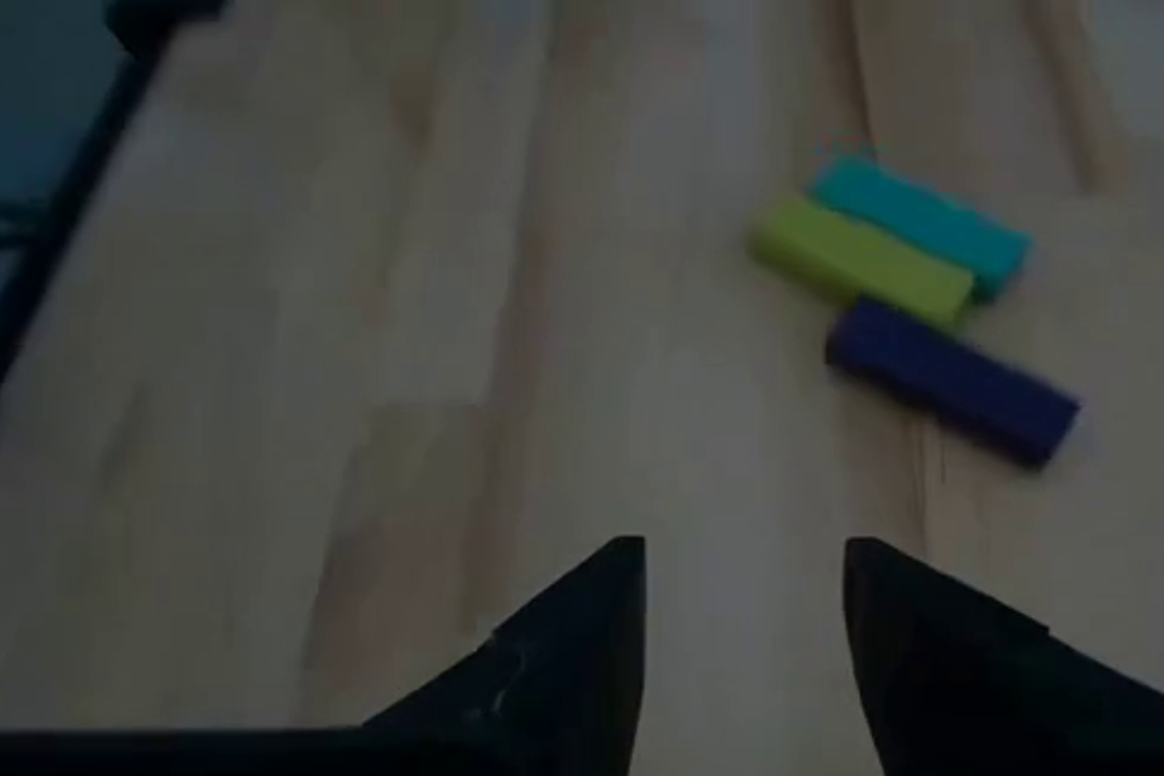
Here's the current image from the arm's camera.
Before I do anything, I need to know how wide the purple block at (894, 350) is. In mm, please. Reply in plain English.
For the purple block at (894, 350), the width is 23 mm.
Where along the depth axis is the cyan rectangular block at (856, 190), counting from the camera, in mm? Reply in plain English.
The estimated depth of the cyan rectangular block at (856, 190) from the camera is 278 mm.
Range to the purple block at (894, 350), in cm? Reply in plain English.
Looking through the camera, the purple block at (894, 350) is about 24.7 cm away.
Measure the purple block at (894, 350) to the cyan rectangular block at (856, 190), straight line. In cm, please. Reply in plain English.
As the crow flies, the purple block at (894, 350) to the cyan rectangular block at (856, 190) is 6.9 cm.
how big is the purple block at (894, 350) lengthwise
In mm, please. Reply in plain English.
The estimated length of the purple block at (894, 350) is 76 mm.
